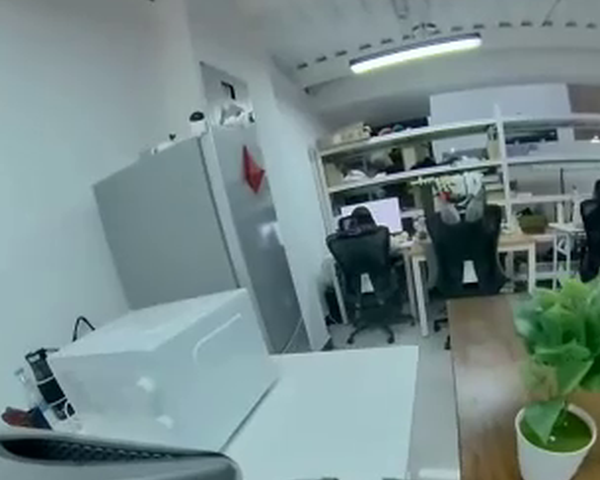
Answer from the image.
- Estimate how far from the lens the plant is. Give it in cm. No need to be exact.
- 20 centimeters
